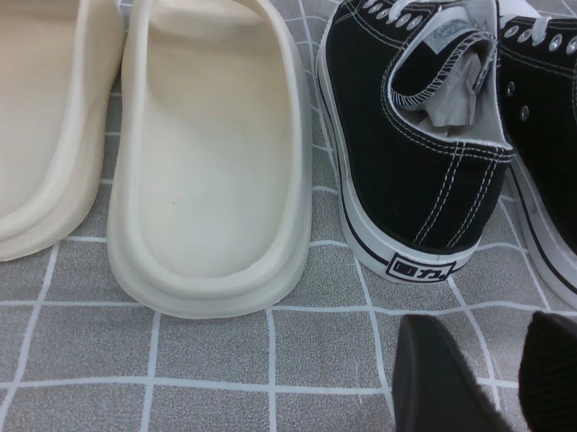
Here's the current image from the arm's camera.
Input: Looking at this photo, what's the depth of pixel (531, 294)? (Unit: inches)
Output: It's about 11.0 inches away.
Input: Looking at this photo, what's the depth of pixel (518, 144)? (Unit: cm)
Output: Its depth is about 32.0 centimetres.
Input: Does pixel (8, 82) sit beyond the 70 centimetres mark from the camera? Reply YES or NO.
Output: NO
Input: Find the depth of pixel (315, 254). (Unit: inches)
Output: 10.6 inches from the camera.
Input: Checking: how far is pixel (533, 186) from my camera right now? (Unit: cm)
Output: I'd estimate 30.4 centimetres.
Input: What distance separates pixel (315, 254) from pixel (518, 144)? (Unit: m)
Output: Best guess: 0.143 metres.
